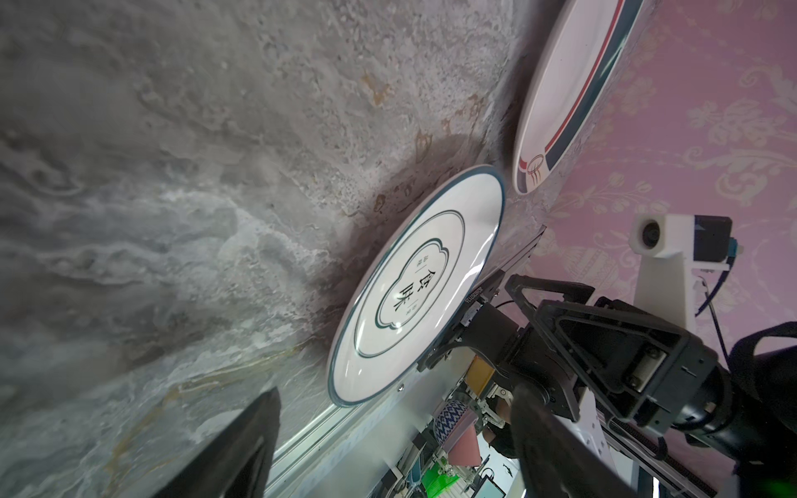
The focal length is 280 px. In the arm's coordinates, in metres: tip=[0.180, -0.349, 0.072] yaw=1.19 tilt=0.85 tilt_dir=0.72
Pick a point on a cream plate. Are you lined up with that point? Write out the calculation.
Cream plate: at (421, 275)
Going straight down, the gripper lands at: (294, 293)
Error right in the picture ≈ 0.085 m
Error up in the picture ≈ -0.060 m (measured in the arm's xy plane; from this camera angle, the point appears above the landing spot)
Picture right, in the arm's axes = (cos(yaw), sin(yaw)) = (cos(1.19), sin(1.19)) = (0.372, 0.928)
Picture up, in the arm's axes = (-sin(yaw), cos(yaw)) = (-0.928, 0.372)
Move = error right × picture right + error up × picture up = 0.085 × (0.372, 0.928) + (-0.060) × (-0.928, 0.372) = (0.087, 0.057) m
Target = tip + move = (0.180, -0.349) + (0.087, 0.057) = (0.267, -0.292) m
Distance to move = √(0.087² + 0.057²) = 0.104 m
Lined up (within 0.02 m)? 0.104 ≥ 0.02, so no
